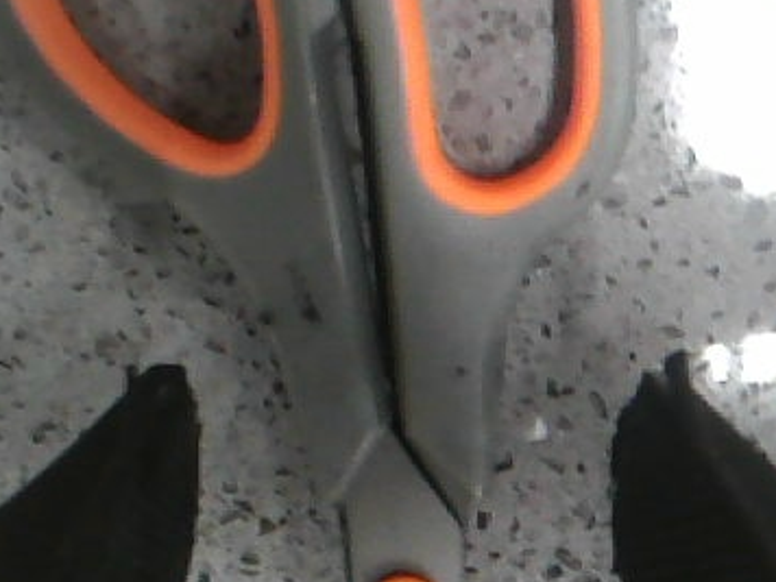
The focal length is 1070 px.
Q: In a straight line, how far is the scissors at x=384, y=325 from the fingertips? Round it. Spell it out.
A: two centimetres
